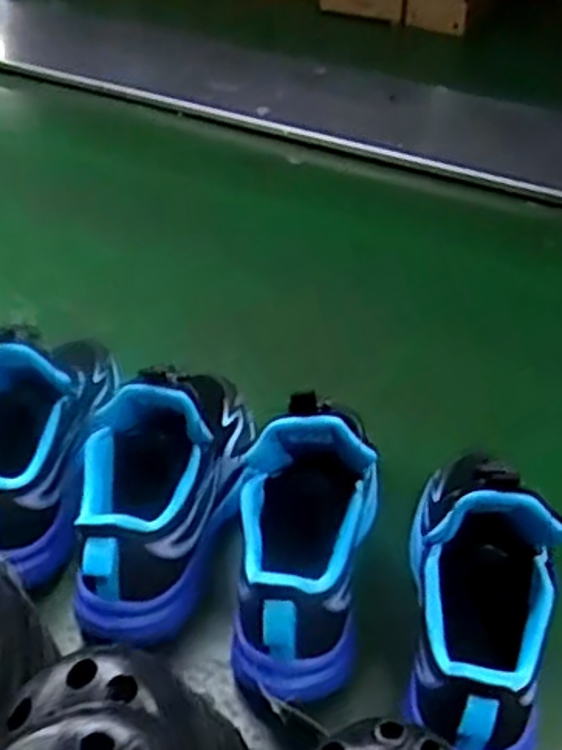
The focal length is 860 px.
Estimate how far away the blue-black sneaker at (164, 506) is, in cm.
60.4
